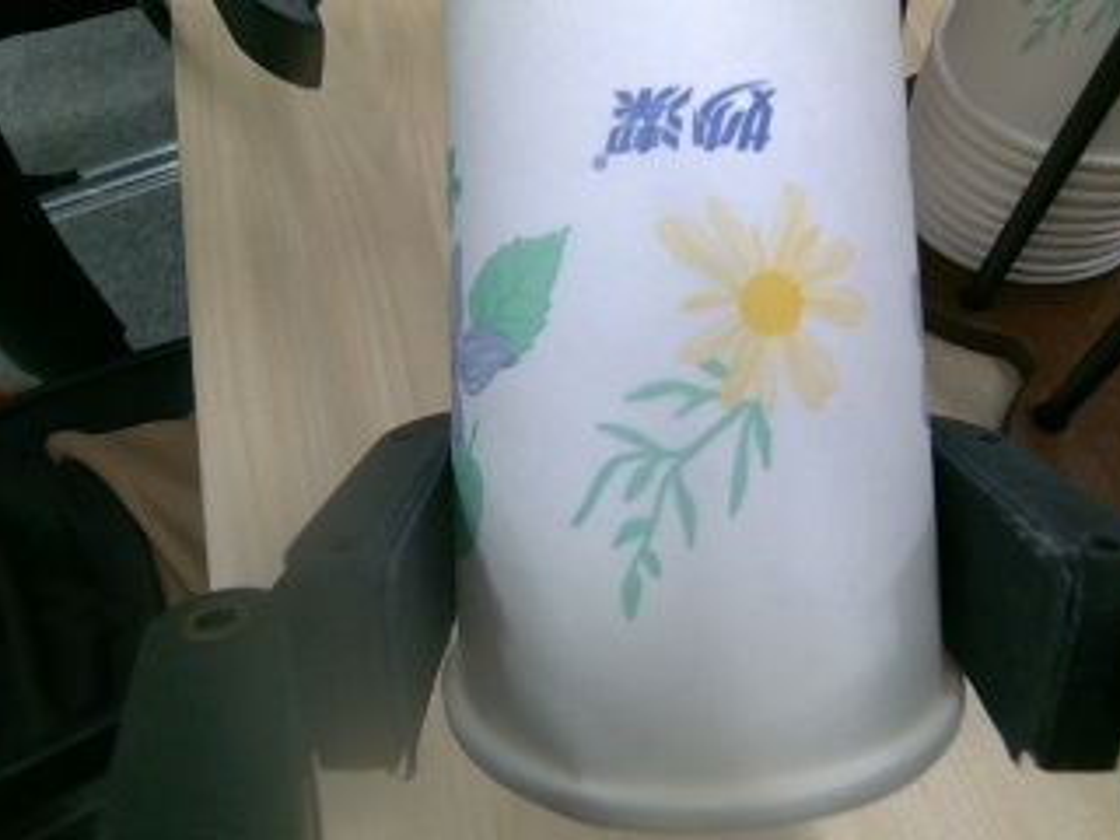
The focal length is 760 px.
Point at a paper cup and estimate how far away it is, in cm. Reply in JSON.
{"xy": [701, 680], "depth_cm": 5.9}
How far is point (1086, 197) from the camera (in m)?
0.173
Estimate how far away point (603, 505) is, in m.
0.061
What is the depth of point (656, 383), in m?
0.060
